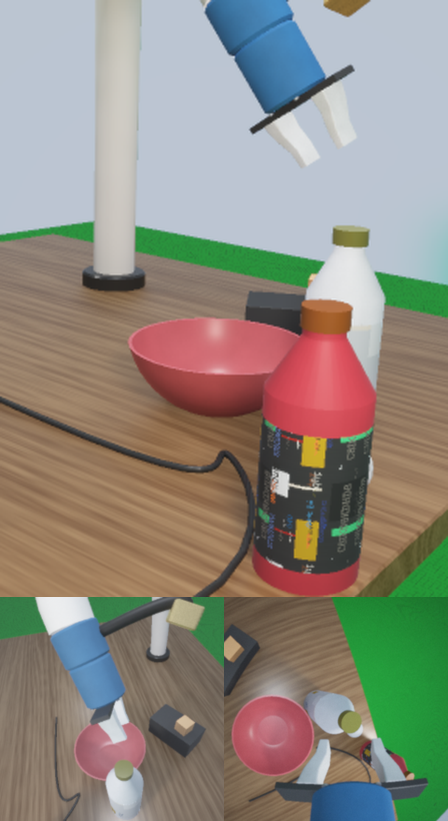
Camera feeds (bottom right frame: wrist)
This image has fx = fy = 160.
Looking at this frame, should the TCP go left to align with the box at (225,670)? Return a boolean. True
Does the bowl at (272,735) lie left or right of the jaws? I'd say left.
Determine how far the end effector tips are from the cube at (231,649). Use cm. The fingertips are 24cm from the cube at (231,649).
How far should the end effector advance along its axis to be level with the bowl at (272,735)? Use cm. Looks like 14cm.
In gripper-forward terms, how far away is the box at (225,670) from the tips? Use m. Approx. 0.13m.
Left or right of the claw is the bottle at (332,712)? Easy: left.
